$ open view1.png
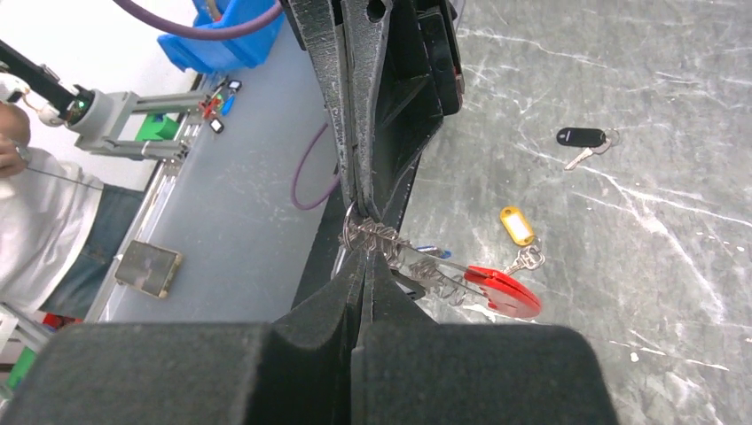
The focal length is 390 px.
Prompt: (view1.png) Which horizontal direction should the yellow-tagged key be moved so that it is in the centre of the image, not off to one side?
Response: Left

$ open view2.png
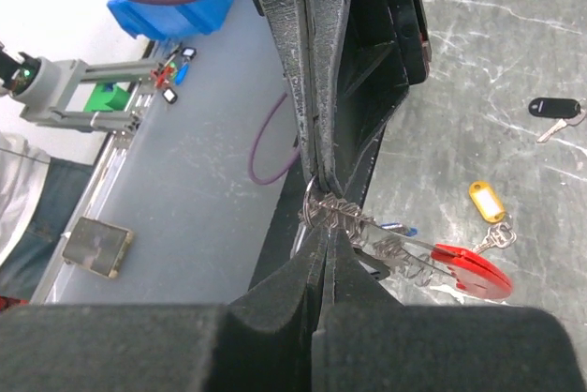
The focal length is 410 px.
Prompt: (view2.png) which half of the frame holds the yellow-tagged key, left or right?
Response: Right

